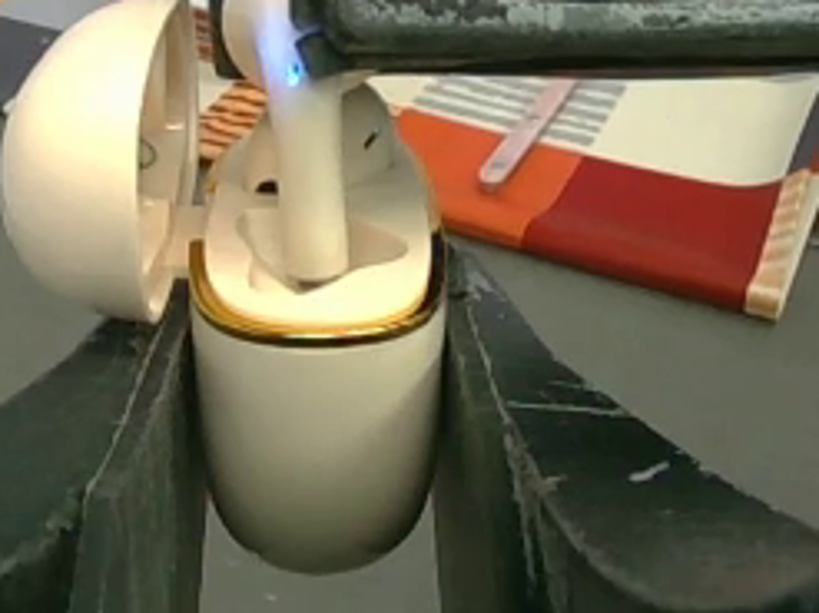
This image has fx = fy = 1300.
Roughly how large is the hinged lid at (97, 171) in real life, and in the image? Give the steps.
Actual span ≈ 2.7 cm
Opposite edges: (85, 301), (114, 5)
Span in the image = √((114 - 85)² + (301 - 5)²) = 297 px
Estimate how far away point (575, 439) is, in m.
0.091
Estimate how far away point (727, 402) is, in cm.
46.7
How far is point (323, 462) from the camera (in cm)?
10.7
